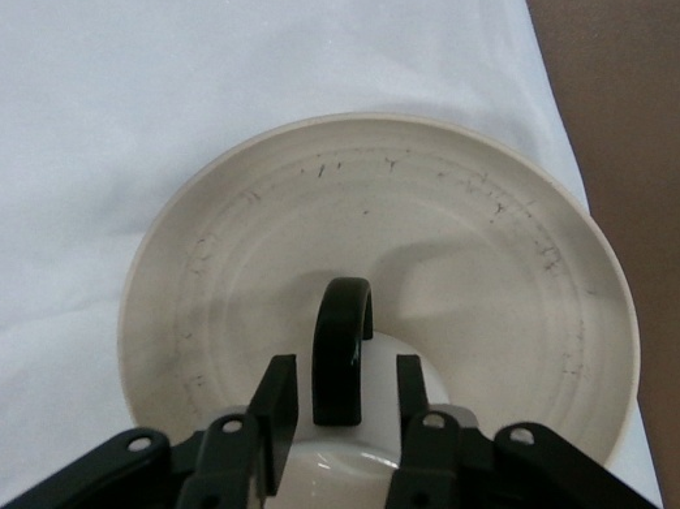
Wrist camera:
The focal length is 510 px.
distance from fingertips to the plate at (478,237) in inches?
That's about 3.7 inches.

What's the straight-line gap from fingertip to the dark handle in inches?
0.4 inches.

